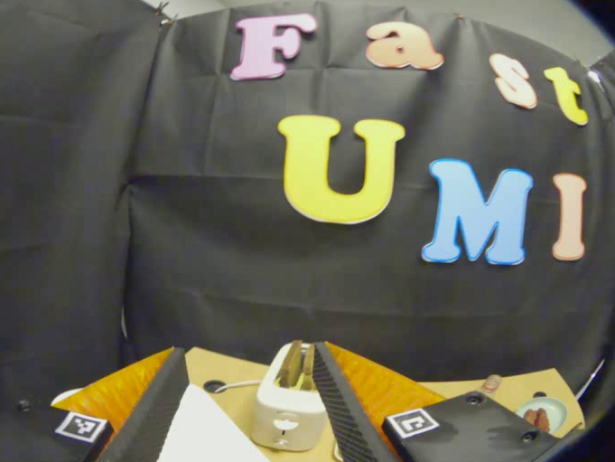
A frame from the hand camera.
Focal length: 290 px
Seen from the camera, of the spot at [353, 436] and the spot at [286, 78] the further one is the spot at [286, 78].
From the lens, the spot at [143, 90] is about 813 millimeters away.
The camera's distance to the spot at [18, 295] comes out to 469 millimeters.
The depth of the spot at [118, 242] is 818 millimeters.
